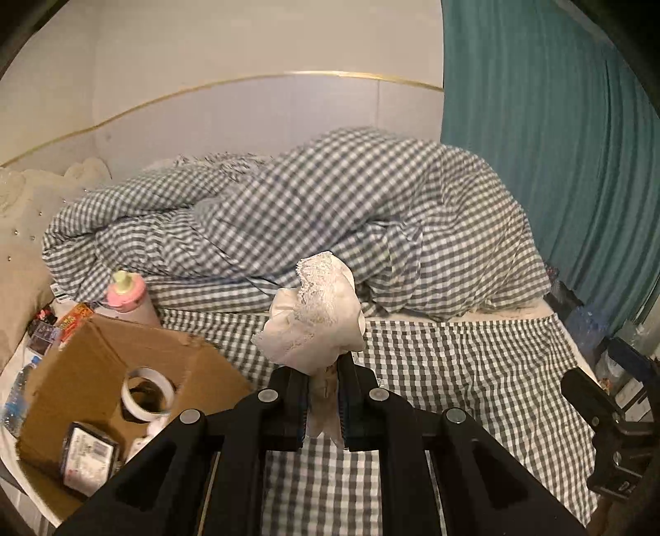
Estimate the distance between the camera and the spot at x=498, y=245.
The spot at x=498, y=245 lies at roughly 0.428m from the camera.
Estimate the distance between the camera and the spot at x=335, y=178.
The spot at x=335, y=178 lies at roughly 0.377m from the camera.
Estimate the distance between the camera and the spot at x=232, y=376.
The spot at x=232, y=376 lies at roughly 0.278m from the camera.
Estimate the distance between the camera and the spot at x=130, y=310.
The spot at x=130, y=310 lies at roughly 0.355m from the camera.
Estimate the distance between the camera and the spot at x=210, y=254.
The spot at x=210, y=254 lies at roughly 0.429m from the camera.
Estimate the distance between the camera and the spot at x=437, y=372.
The spot at x=437, y=372 lies at roughly 0.384m from the camera.
